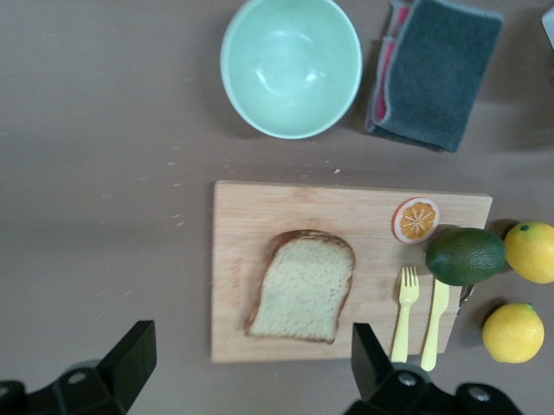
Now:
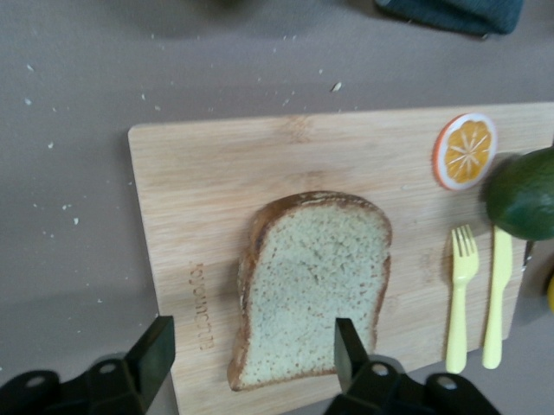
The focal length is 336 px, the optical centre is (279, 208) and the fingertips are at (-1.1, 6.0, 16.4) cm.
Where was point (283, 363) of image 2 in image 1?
[276, 326]
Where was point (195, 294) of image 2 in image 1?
[233, 275]
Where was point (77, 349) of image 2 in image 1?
[165, 293]
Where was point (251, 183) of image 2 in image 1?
[275, 220]
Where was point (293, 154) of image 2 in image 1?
[302, 207]
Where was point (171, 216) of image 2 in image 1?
[229, 231]
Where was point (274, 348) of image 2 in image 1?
[273, 316]
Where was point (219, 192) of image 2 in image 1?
[257, 222]
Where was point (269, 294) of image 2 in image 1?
[274, 284]
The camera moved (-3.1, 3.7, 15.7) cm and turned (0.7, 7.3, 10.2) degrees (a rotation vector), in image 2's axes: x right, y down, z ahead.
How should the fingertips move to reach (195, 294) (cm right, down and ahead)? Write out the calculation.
Match in image 1: (233, 275)
Lens distortion: small
With the camera's turn undone = (233, 275) rotated by (-0.7, -7.3, -10.2) degrees = (202, 292)
Disparity in x = 202 - 195 = 7 px, too small to triangulate
Estimated depth ≈ 22.1 cm
Right of the camera = (x - centre x) × depth / focal length = (195 - 279) × 22.1 / 336 = -5.5 cm
Down from the camera = (y - centre y) × depth / focal length = (294 - 208) × 22.1 / 336 = 5.7 cm
From the fingertips = (right, down, depth) - fingertips = (-5.5, 5.7, 22.1) - (-1.1, 6.0, 16.4) = (-4.4, -0.3, 5.7) cm
If I closed now, would that point be between the fingertips? no
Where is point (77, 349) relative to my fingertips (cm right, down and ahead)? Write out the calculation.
Match in image 1: (165, 293)
Lens distortion: small
With the camera's turn undone = (165, 293) rotated by (-0.7, -7.3, -10.2) degrees = (133, 326)
Disparity in x = 133 - 77 = 56 px
Pixels from centre = 133 - 279 = -146 px
Depth = (focal length × move right - pixels from centre × move ahead) / disparity = (336 × (-3.1) - (-146) × 15.7) / 56 = (-1041.6 - (-2292.2)) / 56 = 1250.6 / 56 = 22.3 cm
Right of the camera ≈ -13.6 cm
Down from the camera ≈ 9.5 cm
From the fingertips = (right, down, depth) - fingertips = (-13.6, 9.5, 22.3) - (-1.1, 6.0, 16.4) = (-12.5, 3.5, 5.9) cm
If I closed now, would that point be between the fingertips? no
